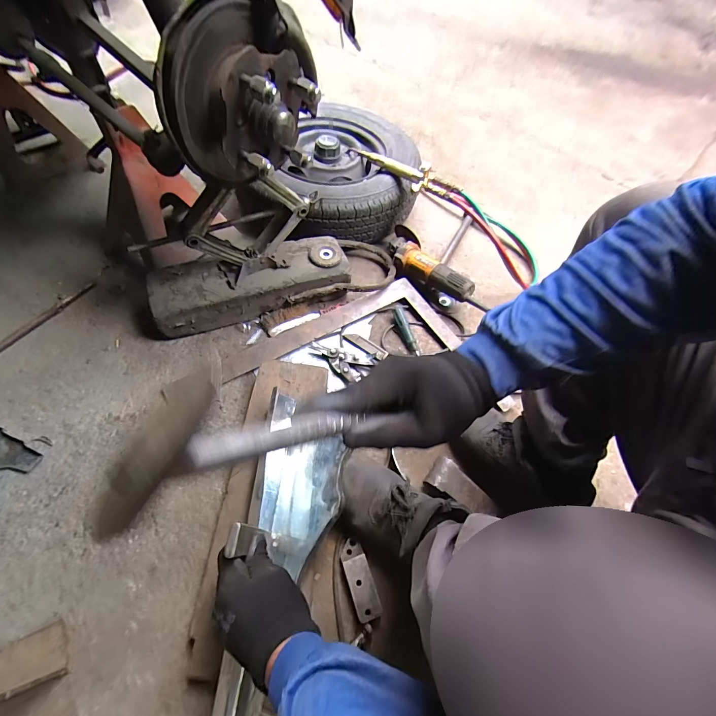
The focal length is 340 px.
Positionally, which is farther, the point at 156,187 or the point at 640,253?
the point at 156,187

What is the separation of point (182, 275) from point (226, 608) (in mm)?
605

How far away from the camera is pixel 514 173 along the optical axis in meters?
1.362

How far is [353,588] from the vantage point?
53.9 cm

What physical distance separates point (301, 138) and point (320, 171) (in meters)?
0.117

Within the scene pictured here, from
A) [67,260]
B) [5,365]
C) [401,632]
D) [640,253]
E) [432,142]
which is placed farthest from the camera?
[432,142]

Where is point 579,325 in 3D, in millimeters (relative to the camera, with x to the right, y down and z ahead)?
(192, -29, 296)

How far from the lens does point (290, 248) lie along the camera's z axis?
80.2 cm

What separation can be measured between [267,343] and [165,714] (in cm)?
58.6

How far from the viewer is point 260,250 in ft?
2.472

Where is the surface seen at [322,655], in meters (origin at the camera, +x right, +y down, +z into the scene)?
(-0.031, 0.266, 0.313)

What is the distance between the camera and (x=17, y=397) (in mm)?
682

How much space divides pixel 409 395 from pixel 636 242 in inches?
8.97

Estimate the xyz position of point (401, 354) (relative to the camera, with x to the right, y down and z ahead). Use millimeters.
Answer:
(101, -10, 795)

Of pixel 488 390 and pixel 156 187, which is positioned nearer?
pixel 488 390

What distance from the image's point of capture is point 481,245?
1068 mm

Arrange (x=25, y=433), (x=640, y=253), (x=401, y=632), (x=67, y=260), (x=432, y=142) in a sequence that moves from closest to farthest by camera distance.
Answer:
(x=640, y=253) < (x=401, y=632) < (x=25, y=433) < (x=67, y=260) < (x=432, y=142)

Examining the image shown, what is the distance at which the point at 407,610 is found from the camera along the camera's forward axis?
0.519 metres

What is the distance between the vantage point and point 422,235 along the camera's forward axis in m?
1.071

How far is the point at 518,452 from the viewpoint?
0.555m

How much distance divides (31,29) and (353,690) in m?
0.863

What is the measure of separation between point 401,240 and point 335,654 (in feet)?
2.790

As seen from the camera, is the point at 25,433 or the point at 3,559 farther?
the point at 25,433
